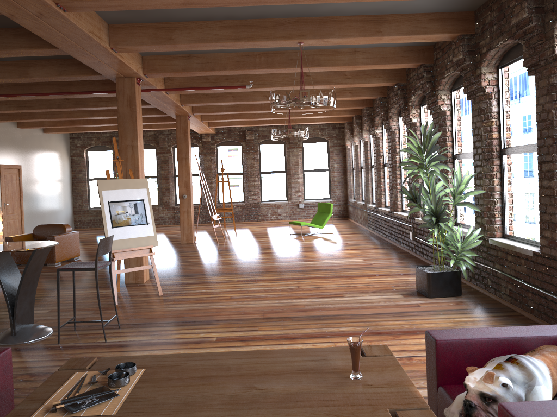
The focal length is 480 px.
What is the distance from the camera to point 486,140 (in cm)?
572

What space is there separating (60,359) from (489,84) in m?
5.32

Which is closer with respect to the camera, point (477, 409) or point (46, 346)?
point (477, 409)

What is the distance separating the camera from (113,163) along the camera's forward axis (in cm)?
1651

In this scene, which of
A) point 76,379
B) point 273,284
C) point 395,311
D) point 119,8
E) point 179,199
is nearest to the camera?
point 76,379

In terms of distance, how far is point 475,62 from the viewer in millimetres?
5753

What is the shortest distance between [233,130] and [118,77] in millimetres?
9244

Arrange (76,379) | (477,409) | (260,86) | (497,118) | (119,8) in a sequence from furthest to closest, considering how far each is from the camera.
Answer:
(260,86) → (497,118) → (119,8) → (76,379) → (477,409)

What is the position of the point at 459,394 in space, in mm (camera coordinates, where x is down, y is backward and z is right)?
(990, -2287, 861)

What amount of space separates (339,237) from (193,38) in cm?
710

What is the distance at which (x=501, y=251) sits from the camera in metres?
5.38

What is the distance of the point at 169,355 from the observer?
2.63 metres

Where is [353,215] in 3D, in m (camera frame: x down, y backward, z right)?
(0.93, -15.38, 2.39)

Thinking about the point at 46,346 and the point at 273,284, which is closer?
the point at 46,346

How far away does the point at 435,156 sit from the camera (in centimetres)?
556

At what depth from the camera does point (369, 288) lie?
250 inches

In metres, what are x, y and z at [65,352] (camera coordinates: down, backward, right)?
(1.50, -4.34, -1.92)

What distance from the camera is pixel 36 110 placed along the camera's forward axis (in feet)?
33.3

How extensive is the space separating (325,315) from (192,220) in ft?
23.1

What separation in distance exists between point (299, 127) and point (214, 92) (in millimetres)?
1982

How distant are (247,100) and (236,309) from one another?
557 cm

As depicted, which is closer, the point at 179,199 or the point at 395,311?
the point at 395,311

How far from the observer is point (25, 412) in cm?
202
